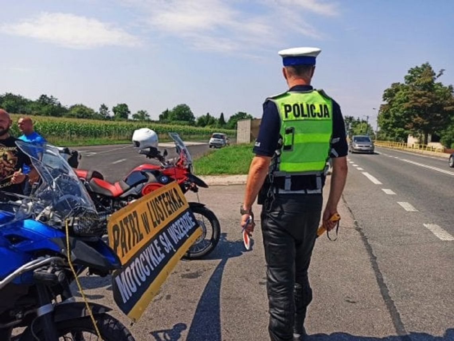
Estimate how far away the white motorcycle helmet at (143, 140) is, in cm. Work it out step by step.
Opposite edges: (131, 138), (158, 138)
True size ≈ 36.0 cm
Apparent size = 158 - 131 = 27 px
Focal length ≈ 440 px
Depth = focal length × true size / apparent size = 440 × 36.0 / 27 = 586.7 cm
